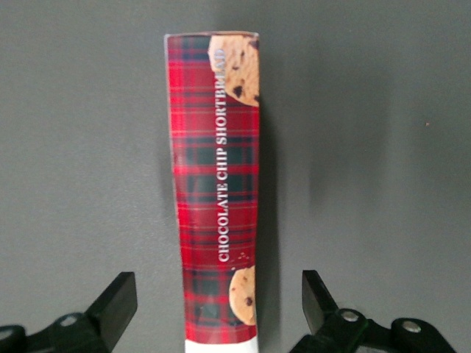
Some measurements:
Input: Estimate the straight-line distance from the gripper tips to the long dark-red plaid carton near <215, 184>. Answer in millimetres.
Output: 64 millimetres
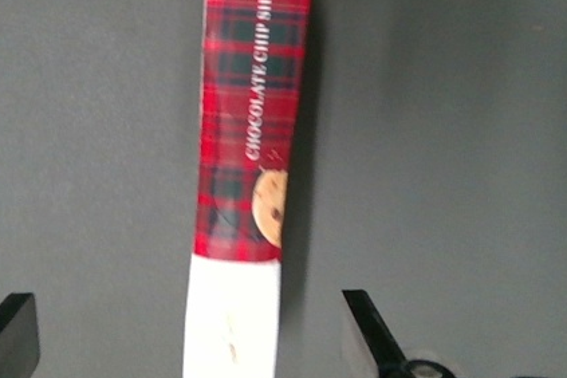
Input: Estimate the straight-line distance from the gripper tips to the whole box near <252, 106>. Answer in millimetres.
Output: 73 millimetres
